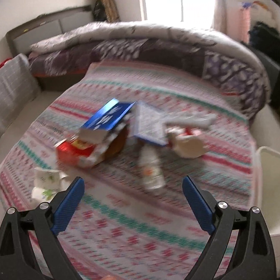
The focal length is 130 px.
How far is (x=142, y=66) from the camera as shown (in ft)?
1.539

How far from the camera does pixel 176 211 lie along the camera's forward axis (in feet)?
0.607

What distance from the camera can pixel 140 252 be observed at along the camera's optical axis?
0.148 metres

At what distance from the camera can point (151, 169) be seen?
0.653 ft

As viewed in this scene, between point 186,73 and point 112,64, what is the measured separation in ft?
1.040

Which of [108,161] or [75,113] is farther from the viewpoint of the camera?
[75,113]

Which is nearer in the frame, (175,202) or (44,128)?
(175,202)

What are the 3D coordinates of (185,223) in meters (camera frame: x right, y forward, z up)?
(0.074, 0.172, -0.130)

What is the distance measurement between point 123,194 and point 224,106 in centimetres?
34.8

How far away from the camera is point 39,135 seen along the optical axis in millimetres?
297

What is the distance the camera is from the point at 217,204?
67mm

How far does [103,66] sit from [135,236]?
614mm

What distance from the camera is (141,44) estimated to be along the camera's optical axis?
1.527 feet

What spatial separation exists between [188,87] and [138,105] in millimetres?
227

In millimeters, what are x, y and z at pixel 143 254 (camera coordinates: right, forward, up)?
(8, 145, -173)

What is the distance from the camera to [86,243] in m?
0.155

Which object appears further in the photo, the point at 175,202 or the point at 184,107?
the point at 184,107
